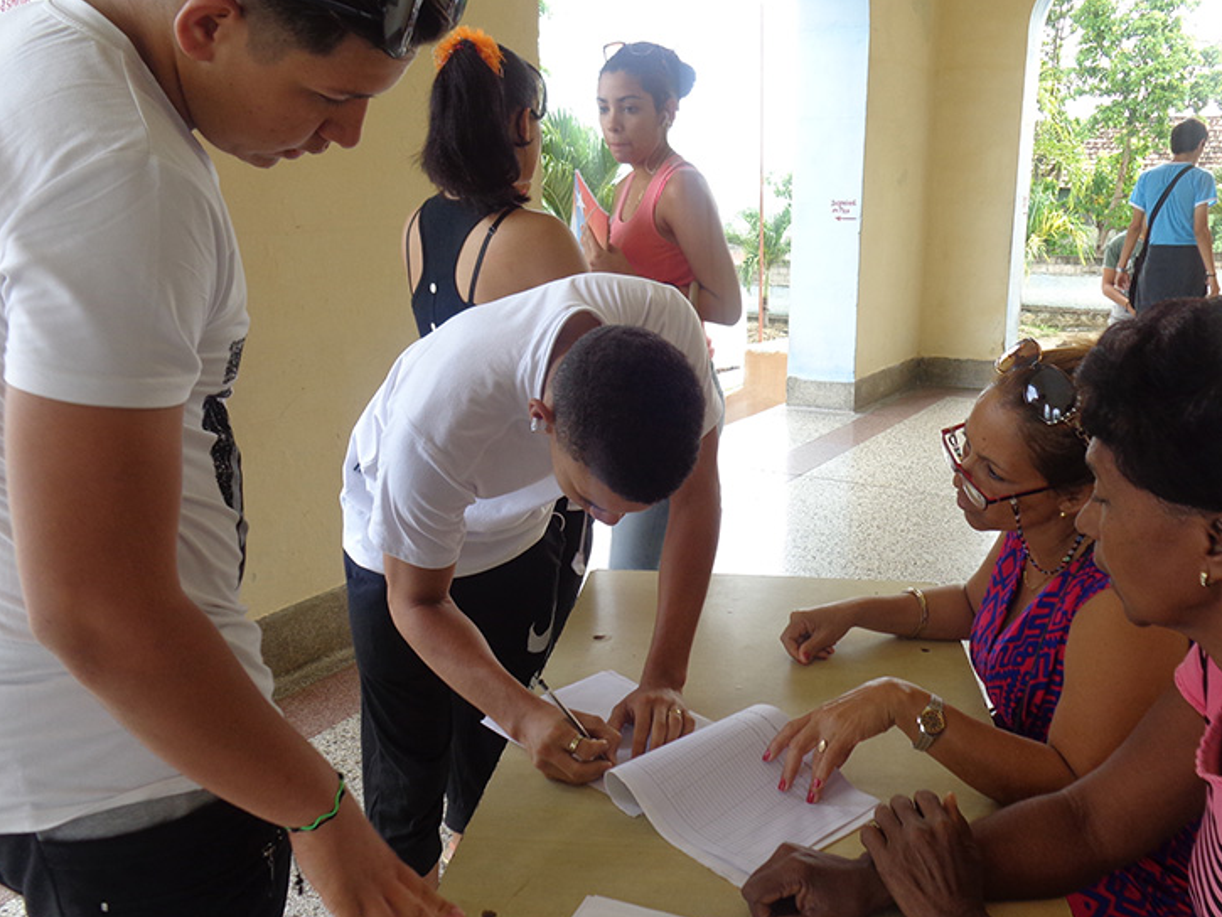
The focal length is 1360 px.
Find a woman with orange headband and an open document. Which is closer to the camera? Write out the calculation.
Woman with orange headband: at (445, 284), depth ≈ 199.2 cm
Open document: at (722, 788), depth ≈ 132.3 cm
Comparison: 132.3 < 199.2
Closer to the camera: open document
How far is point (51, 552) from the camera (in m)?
0.914
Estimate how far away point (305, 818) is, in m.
1.034
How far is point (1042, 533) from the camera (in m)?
1.554
